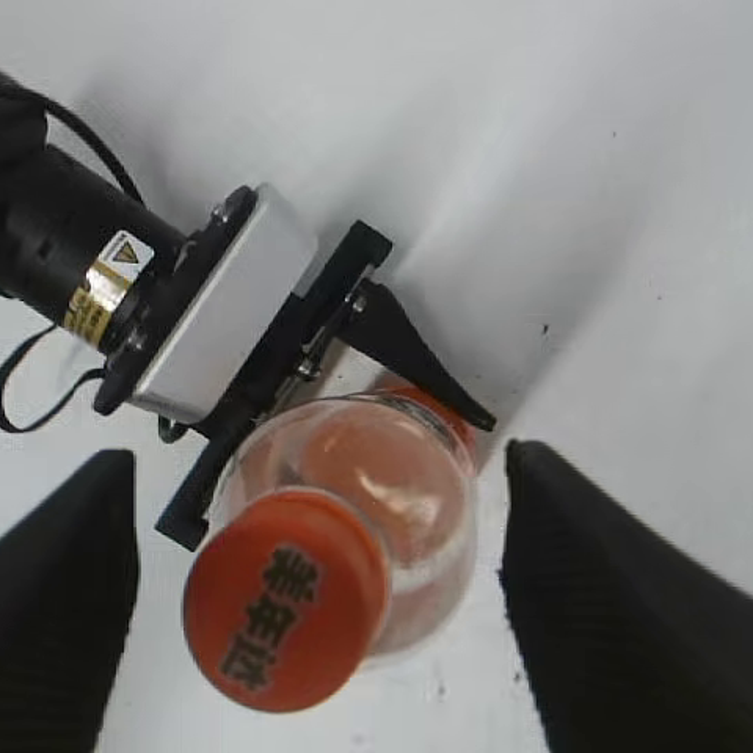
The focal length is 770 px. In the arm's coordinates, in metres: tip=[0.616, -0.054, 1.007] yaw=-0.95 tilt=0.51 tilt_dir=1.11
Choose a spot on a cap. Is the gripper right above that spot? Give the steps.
Cap: pixel (284, 620)
Where the gripper would land: (320, 509)
Gap right in the picture ≈ -0.003 m
Gap up in the picture ≈ -0.014 m
Picture right, in the arm's axes = (cos(yaw), sin(yaw)) = (cos(-0.95), sin(-0.95)) = (0.582, -0.813)
Picture up, in the arm's axes = (-sin(yaw), cos(yaw)) = (0.813, 0.582)
Move = gap right × picture right + gap up × picture up = -0.003 × (0.582, -0.813) + (-0.014) × (0.813, 0.582) = (-0.013, -0.006) m
Goal = tip + move = (0.616, -0.054) + (-0.013, -0.006) = (0.603, -0.060) m
Distance to move = √((-0.013)² + (-0.006)²) = 0.014 m
Lined up (within 0.02 m)? 0.014 < 0.02, so yes
